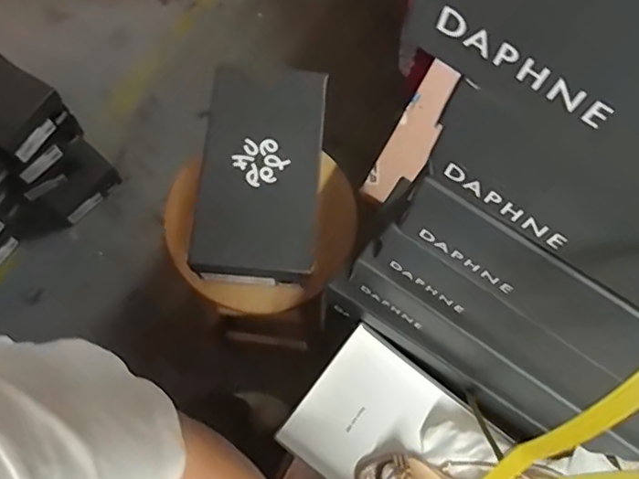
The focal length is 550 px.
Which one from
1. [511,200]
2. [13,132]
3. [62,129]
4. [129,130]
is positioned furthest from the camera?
[129,130]

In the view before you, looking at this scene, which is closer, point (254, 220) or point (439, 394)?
point (439, 394)

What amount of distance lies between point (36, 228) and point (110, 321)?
1.026ft

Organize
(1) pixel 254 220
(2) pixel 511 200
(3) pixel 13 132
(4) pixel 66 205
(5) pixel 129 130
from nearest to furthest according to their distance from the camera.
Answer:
1. (2) pixel 511 200
2. (1) pixel 254 220
3. (3) pixel 13 132
4. (4) pixel 66 205
5. (5) pixel 129 130

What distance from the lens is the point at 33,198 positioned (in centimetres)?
128.3

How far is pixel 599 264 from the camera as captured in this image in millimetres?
284

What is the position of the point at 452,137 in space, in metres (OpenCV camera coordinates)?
(0.067, -0.051, 0.276)

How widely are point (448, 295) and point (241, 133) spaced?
398mm

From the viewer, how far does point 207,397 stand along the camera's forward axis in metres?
1.237

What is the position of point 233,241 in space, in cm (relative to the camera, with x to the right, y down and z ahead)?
(-11.1, 0.3, 70.8)

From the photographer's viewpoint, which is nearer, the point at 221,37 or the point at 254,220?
the point at 254,220

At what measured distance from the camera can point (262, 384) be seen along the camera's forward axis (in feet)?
4.074

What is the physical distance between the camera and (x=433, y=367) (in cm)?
60.6

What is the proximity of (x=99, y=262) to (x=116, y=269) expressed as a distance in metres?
0.157

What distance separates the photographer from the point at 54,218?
4.398 ft

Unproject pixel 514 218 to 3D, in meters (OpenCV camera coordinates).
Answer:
(0.105, -0.011, 0.296)

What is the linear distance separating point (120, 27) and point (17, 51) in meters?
0.289

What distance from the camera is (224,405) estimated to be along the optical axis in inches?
48.86

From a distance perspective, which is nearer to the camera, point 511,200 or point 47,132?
point 511,200

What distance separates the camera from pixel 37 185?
4.163ft

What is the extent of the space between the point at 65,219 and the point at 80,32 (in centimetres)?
59.5

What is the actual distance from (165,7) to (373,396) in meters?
1.375

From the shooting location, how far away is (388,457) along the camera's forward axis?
601mm
